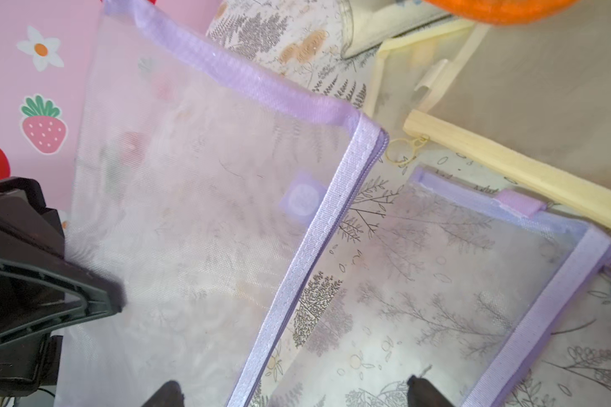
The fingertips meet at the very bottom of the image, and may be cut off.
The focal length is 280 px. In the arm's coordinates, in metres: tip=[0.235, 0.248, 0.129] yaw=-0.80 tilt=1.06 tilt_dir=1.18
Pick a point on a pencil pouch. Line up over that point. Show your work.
Pencil pouch: pixel (192, 235)
Spot straight below the gripper: (404, 395)
Offset right in the image ≈ -0.038 m
Offset up in the image ≈ 0.059 m
Image right, in the arm's axes = (cos(yaw), sin(yaw)) = (cos(-0.80), sin(-0.80)) = (0.697, -0.717)
Image up, in the arm's axes = (-sin(yaw), cos(yaw)) = (0.717, 0.697)
Move = offset right × image right + offset up × image up = -0.038 × (0.697, -0.717) + 0.059 × (0.717, 0.697) = (0.016, 0.068) m
Goal = tip + move = (0.235, 0.248) + (0.016, 0.068) = (0.251, 0.316) m
Length of the move = √(0.016² + 0.068²) = 0.070 m
Lined up before the move (within 0.02 m)? 0.070 ≥ 0.02, so no
